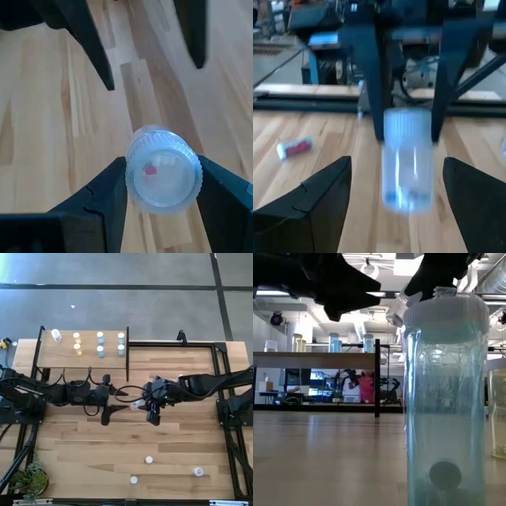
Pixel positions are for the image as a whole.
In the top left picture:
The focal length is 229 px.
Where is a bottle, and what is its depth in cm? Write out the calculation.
Pixel: (161, 178)
Edges: (164, 128), (164, 213)
Span in pixels = 213 - 128 = 85 px
Physical span ≈ 3.6 cm
Distance = focal length * physical span / span in pixels = 229 * 3.6 / 85 = 9.7 cm
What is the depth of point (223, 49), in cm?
36.6
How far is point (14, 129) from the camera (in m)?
0.352
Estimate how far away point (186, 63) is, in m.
0.364
